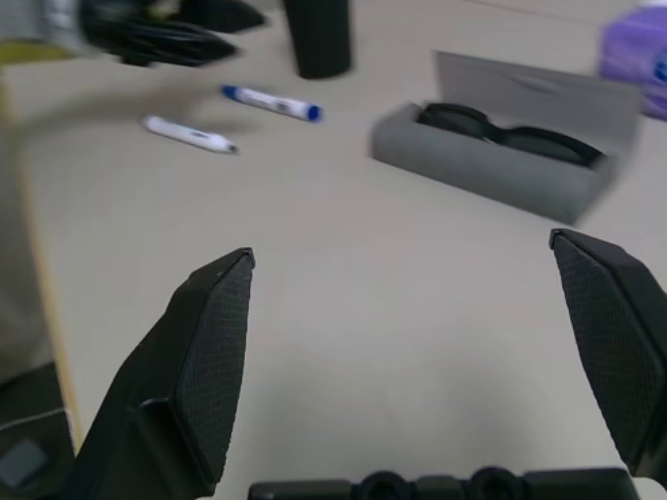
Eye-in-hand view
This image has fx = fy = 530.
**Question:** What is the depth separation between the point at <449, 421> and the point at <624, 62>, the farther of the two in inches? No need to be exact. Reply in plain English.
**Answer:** Close to 7 in.

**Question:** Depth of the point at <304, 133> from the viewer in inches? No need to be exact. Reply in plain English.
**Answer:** Close to 17 in.

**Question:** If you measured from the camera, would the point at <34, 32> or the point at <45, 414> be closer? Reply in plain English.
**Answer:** The point at <34, 32> is the nearer one.

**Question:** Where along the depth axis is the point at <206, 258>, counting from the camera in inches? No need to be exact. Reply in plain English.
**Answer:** Around 12 in.

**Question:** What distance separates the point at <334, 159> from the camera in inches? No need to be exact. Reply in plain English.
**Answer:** I'd estimate 15 in.

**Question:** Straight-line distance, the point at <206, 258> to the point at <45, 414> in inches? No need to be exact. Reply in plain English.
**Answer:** About 46 in, straight-line.

